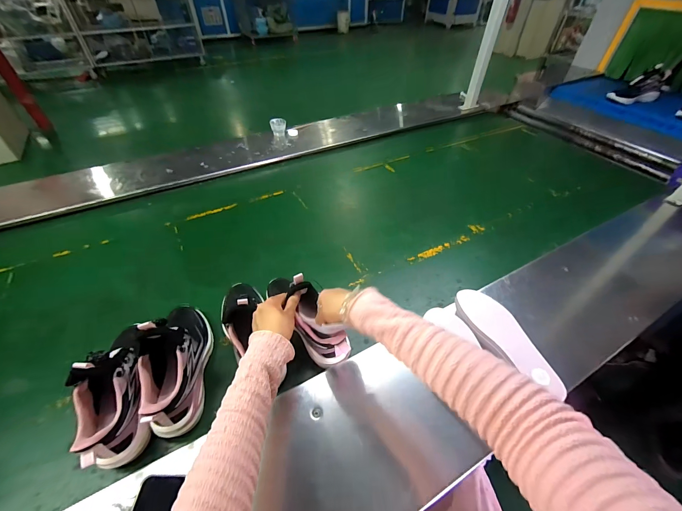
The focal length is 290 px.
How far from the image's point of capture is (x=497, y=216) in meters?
0.89

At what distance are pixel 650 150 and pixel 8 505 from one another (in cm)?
193.9

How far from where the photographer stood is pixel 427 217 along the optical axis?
87.9cm

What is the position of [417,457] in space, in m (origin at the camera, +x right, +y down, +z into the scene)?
(0.152, 0.399, 0.581)

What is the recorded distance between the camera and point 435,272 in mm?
737

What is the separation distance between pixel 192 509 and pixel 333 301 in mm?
282

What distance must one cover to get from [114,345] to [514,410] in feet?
2.17

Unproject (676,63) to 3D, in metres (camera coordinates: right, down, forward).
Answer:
(1.474, -0.844, 1.292)

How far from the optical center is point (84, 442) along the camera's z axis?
1.277 feet

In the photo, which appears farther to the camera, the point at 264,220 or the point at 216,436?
the point at 264,220

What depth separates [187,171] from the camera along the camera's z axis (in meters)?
1.01

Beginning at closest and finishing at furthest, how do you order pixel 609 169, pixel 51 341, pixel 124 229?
1. pixel 51 341
2. pixel 124 229
3. pixel 609 169

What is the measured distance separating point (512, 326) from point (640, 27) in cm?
177.3

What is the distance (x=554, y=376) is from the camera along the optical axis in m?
0.45

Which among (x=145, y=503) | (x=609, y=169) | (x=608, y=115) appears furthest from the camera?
(x=608, y=115)

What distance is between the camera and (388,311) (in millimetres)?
393

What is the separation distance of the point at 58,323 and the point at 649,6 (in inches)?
93.07

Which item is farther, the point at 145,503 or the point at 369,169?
the point at 369,169

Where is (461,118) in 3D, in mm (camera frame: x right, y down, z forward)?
(593, -672, 1444)

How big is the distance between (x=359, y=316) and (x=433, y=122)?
4.458ft

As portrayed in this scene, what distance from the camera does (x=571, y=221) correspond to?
89.9 cm

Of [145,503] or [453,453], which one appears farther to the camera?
[453,453]

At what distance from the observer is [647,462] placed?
1.01 m
